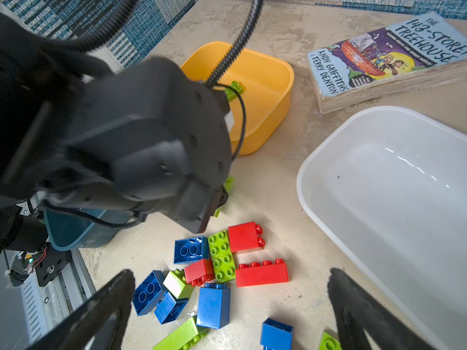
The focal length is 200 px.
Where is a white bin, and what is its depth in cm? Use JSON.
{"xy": [396, 194], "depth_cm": 25.6}
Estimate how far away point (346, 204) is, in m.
0.27
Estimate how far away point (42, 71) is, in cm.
11.0
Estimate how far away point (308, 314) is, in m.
0.24
